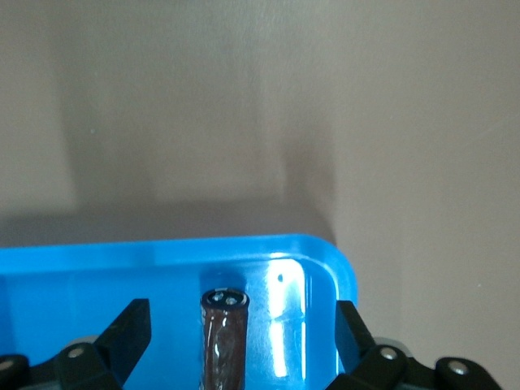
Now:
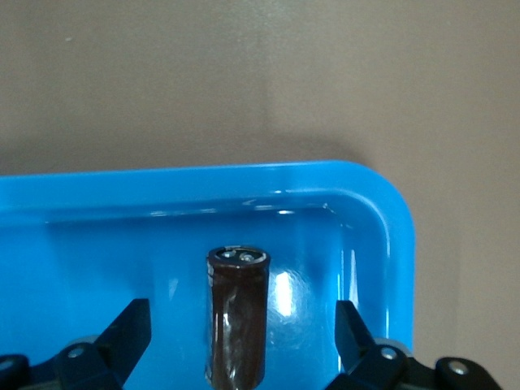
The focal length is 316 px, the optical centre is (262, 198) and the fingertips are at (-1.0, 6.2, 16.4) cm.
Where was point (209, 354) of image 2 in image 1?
[202, 373]
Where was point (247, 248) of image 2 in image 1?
[232, 290]
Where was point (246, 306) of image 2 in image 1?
[230, 339]
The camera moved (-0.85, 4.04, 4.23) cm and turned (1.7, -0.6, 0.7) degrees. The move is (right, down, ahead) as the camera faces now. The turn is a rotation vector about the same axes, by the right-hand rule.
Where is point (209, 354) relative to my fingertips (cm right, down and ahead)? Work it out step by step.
In image 1: (202, 373)
Lens distortion: small
Corrected for the turn = (202, 373) rotated by (-1.7, 0.6, -0.7) degrees = (207, 386)
Shift in y = 386 - 354 = 32 px
Pixels from centre = 386 - 198 = 188 px
Depth = (focal length * move down - pixels from centre * move ahead) / shift = (316 * 4.04 - 188 * 4.23) / 32 = (1276.64 - 795.24) / 32 = 481.4 / 32 = 15.0 cm
Right of the camera = (x - centre x) * depth / focal length = (209 - 262) * 15.0 / 316 = -2.5 cm
Down from the camera = (y - centre y) * depth / focal length = (354 - 198) * 15.0 / 316 = 7.4 cm
Offset = (right, down, depth) - fingertips = (-2.5, 7.4, 15.0) - (-1.0, 6.2, 16.4) = (-1.5, 1.2, -1.4) cm
Between the fingers? maybe
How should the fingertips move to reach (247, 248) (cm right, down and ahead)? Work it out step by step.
In image 1: (232, 290)
Lens distortion: small
Corrected for the turn = (232, 290) rotated by (-1.7, 0.6, -0.7) degrees = (236, 301)
Shift in y = 301 - 248 = 53 px
Pixels from centre = 301 - 198 = 103 px
Depth = (focal length * move down - pixels from centre * move ahead) / shift = (316 * 4.04 - 103 * 4.23) / 53 = (1276.64 - 435.69) / 53 = 840.95 / 53 = 15.9 cm
Right of the camera = (x - centre x) * depth / focal length = (247 - 262) * 15.9 / 316 = -0.8 cm
Down from the camera = (y - centre y) * depth / focal length = (248 - 198) * 15.9 / 316 = 2.5 cm
Offset = (right, down, depth) - fingertips = (-0.8, 2.5, 15.9) - (-1.0, 6.2, 16.4) = (0.2, -3.7, -0.5) cm
Between the fingers? no
